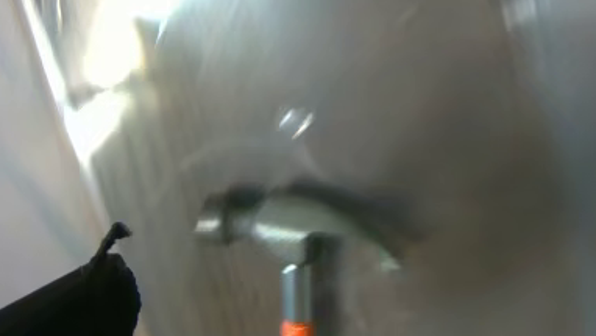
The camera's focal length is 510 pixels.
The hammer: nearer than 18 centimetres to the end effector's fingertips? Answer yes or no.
Yes.
